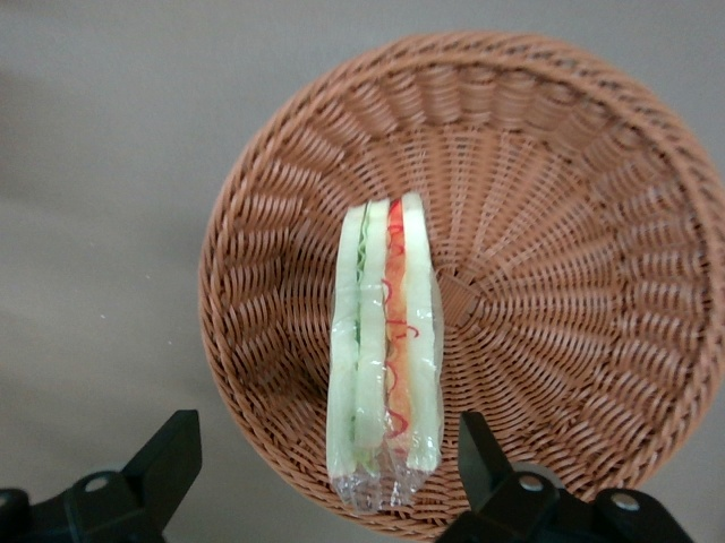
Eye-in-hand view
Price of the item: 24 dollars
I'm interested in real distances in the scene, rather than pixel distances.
Prompt: What's the spatial distance between pixel x=636, y=293 and pixel x=399, y=397? Roughly is fine.
Response: about 173 mm

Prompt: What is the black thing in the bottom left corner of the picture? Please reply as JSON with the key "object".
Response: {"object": "gripper finger"}

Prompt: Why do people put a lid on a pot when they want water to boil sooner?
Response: A lid traps heat and steam, so the water heats up faster.

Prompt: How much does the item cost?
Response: 24 dollars

Prompt: Please tell me the depth of pixel x=210, y=177 as seen from the camera. Roughly is fine.
Response: about 295 mm

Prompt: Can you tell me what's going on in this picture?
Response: A plastic-wrapped sandwich with a red and orange filling lies in a round brown wicker basket on a plain grey surface, with two black gripper fingers reaching in from below.

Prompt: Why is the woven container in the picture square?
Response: It isn't square; the woven container is round.

Prompt: Checking: how far is the sandwich at x=384, y=361 from my camera right now? Roughly is fine.
Response: about 199 mm

Prompt: Not the pixel distance, the real one: how far is the sandwich at x=384, y=361 from pixel x=344, y=161? Roughly is fine.
Response: about 134 mm

